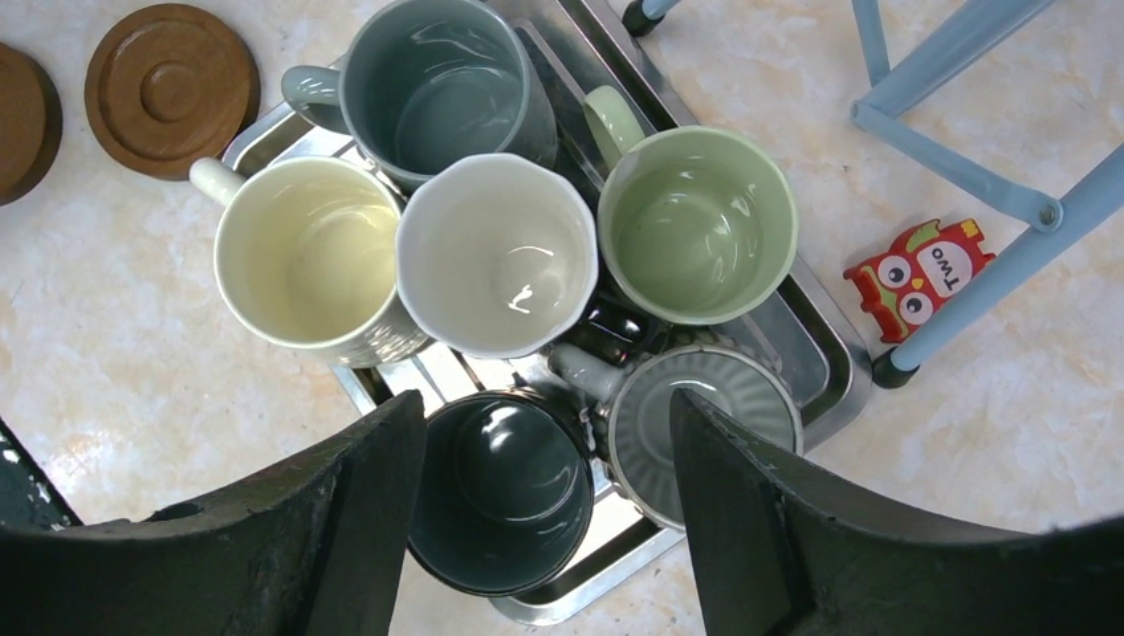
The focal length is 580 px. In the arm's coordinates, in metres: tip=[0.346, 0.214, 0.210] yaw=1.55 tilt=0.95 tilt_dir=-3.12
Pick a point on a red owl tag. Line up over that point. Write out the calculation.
Red owl tag: pixel (907, 278)
Spot straight below the gripper: (566, 386)
Gap right in the picture ≈ 0.184 m
Gap up in the picture ≈ 0.058 m
Picture right, in the arm's axes = (cos(yaw), sin(yaw)) = (cos(1.55), sin(1.55)) = (0.021, 1.000)
Picture up, in the arm's axes = (-sin(yaw), cos(yaw)) = (-1.000, 0.021)
Move = gap right × picture right + gap up × picture up = 0.184 × (0.021, 1.000) + 0.058 × (-1.000, 0.021) = (-0.054, 0.185) m
New position = tip + move = (0.346, 0.214) + (-0.054, 0.185) = (0.292, 0.399) m
Distance to move = √((-0.054)² + 0.185²) = 0.193 m
Lined up before the move (within 0.02 m)? 0.193 ≥ 0.02, so no
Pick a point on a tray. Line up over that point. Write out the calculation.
Tray: pixel (798, 331)
Spot straight below the gripper: (566, 386)
Gap right in the picture ≈ 0.131 m
Gap up in the picture ≈ 0.030 m
Picture right, in the arm's axes = (cos(yaw), sin(yaw)) = (cos(1.55), sin(1.55)) = (0.021, 1.000)
Picture up, in the arm's axes = (-sin(yaw), cos(yaw)) = (-1.000, 0.021)
Move = gap right × picture right + gap up × picture up = 0.131 × (0.021, 1.000) + 0.030 × (-1.000, 0.021) = (-0.027, 0.132) m
New position = tip + move = (0.346, 0.214) + (-0.027, 0.132) = (0.319, 0.346) m
Distance to move = √((-0.027)² + 0.132²) = 0.135 m
Lined up before the move (within 0.02 m)? 0.135 ≥ 0.02, so no
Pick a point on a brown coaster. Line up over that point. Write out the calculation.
Brown coaster: pixel (29, 96)
Spot straight below the gripper: (566, 386)
Gap right in the picture ≈ -0.345 m
Gap up in the picture ≈ 0.179 m
Picture right, in the arm's axes = (cos(yaw), sin(yaw)) = (cos(1.55), sin(1.55)) = (0.021, 1.000)
Picture up, in the arm's axes = (-sin(yaw), cos(yaw)) = (-1.000, 0.021)
Move = gap right × picture right + gap up × picture up = -0.345 × (0.021, 1.000) + 0.179 × (-1.000, 0.021) = (-0.186, -0.341) m
New position = tip + move = (0.346, 0.214) + (-0.186, -0.341) = (0.160, -0.127) m
Distance to move = √((-0.186)² + (-0.341)²) = 0.388 m
Lined up before the move (within 0.02 m)? 0.388 ≥ 0.02, so no
